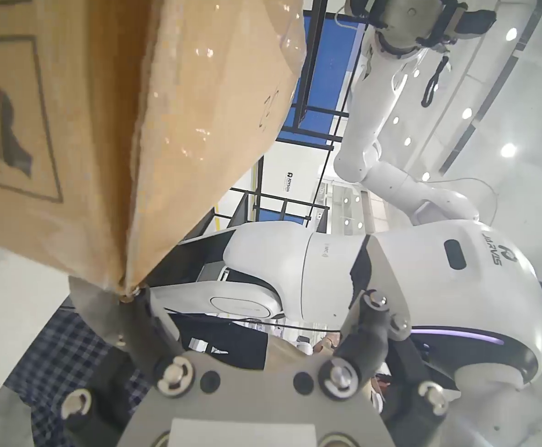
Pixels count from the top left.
The spot at (x=341, y=77) appears at a camera distance of 264.4 cm.
In the comparison between the spot at (x=402, y=262) and the spot at (x=308, y=149), the closer to the camera is the spot at (x=402, y=262).
Ranking the spot at (x=413, y=258) and the spot at (x=409, y=204) by depth, the farther comes out as the spot at (x=409, y=204).
The distance from the camera to the spot at (x=367, y=79) is 39.4 cm.
The spot at (x=104, y=306) lies at roughly 7.1 cm from the camera.
